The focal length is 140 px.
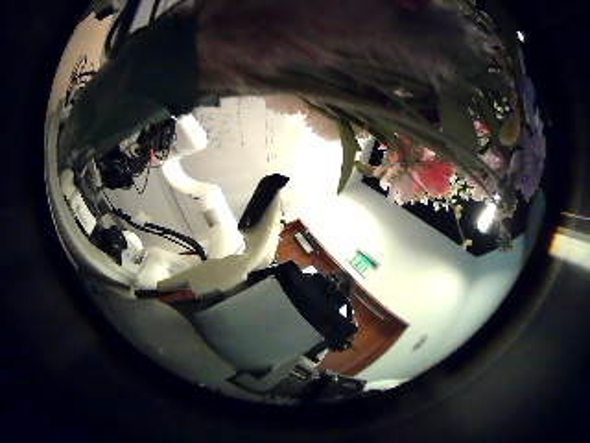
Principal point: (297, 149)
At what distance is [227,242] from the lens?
262mm

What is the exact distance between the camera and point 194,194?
27.5 cm
